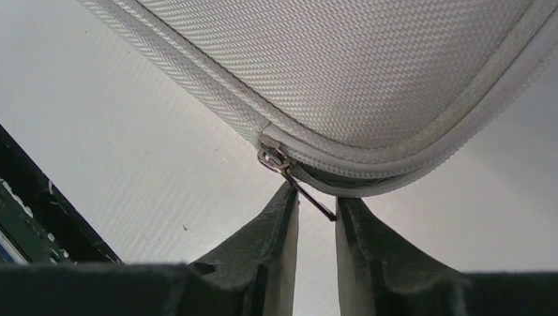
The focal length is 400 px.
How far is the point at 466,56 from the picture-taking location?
0.298 ft

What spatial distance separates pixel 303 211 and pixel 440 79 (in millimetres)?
147

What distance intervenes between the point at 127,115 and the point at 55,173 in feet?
0.307

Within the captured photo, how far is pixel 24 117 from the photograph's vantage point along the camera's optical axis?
12.74 inches

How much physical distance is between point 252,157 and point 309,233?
2.14 inches

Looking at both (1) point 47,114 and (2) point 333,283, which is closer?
(2) point 333,283

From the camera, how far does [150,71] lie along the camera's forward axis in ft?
0.838

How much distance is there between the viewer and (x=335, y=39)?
0.338 feet

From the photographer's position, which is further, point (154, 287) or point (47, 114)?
point (47, 114)

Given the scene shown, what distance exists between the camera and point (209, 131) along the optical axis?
0.247 metres

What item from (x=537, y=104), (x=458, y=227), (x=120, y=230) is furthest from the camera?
(x=120, y=230)

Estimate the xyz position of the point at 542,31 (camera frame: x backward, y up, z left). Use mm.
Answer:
(-82, 28, -59)

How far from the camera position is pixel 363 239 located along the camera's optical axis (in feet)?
0.291

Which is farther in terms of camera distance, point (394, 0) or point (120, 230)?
point (120, 230)

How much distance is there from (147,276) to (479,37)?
87 mm

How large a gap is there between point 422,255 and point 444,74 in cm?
4.4

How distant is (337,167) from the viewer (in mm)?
114

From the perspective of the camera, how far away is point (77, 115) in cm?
29.6

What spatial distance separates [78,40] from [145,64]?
0.058m

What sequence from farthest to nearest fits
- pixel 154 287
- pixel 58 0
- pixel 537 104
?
pixel 58 0
pixel 537 104
pixel 154 287

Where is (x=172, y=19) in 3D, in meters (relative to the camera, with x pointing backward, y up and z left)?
(-0.125, 0.042, 0.032)

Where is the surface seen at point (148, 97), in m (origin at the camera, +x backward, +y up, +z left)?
(-0.262, 0.039, 0.081)

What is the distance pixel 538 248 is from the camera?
0.580 ft
